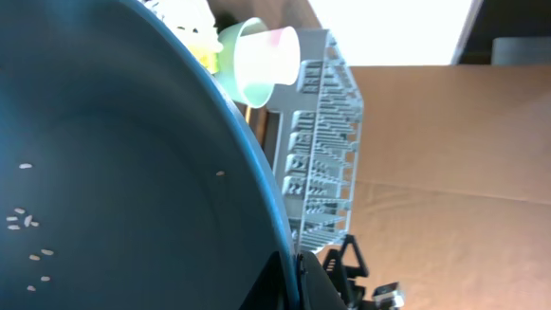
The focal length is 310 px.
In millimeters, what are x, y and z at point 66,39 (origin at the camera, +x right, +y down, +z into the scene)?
(-75, -42, 114)

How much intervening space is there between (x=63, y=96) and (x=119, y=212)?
54 mm

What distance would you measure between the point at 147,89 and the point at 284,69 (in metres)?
0.334

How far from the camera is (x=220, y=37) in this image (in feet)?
1.300

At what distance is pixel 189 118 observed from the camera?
112mm

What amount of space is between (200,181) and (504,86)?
1.146 metres

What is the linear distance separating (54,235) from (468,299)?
1114 mm

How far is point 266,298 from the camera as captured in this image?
65 millimetres

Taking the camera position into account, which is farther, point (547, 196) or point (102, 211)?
point (547, 196)

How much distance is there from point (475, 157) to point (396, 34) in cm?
46.6

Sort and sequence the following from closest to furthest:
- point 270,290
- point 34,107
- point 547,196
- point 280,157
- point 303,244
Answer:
point 270,290, point 34,107, point 280,157, point 303,244, point 547,196

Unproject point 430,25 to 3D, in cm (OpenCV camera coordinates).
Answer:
(41.5, -34.8, 80.5)

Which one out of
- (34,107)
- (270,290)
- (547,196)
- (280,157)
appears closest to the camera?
(270,290)

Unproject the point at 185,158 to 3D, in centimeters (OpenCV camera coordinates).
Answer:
(-3.5, 0.2, 12.3)

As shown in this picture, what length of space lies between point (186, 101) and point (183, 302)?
8.6 centimetres

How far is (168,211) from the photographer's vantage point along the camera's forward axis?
13.1cm

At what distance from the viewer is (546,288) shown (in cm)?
84.2

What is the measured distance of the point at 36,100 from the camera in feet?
0.431

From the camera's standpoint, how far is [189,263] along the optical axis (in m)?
0.131

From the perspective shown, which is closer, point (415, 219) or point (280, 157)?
point (280, 157)

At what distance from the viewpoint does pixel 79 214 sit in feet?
0.461

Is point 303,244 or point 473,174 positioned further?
point 473,174

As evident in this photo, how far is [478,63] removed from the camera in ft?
3.219
